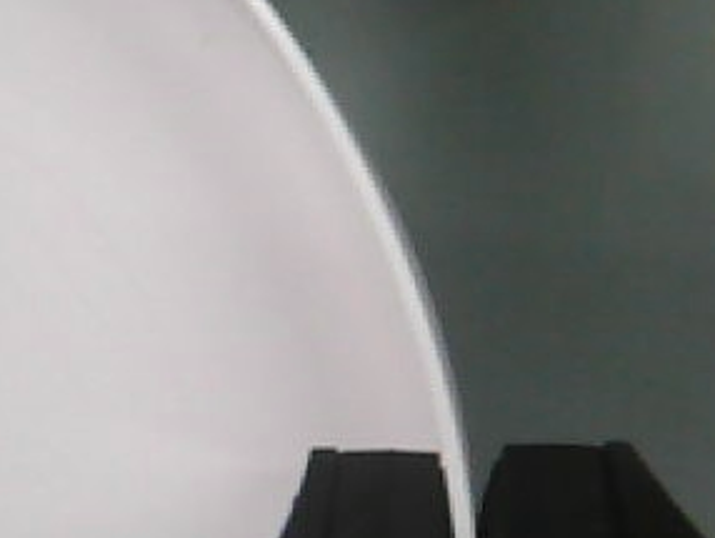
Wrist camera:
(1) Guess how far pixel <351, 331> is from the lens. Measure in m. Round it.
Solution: 0.15
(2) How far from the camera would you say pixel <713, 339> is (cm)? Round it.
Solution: 131
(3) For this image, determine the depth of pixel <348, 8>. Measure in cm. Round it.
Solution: 161
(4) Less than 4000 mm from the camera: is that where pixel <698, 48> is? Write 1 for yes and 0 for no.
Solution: 1
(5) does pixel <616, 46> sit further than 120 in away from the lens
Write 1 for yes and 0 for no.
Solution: 0
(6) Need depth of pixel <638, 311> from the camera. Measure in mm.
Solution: 1342
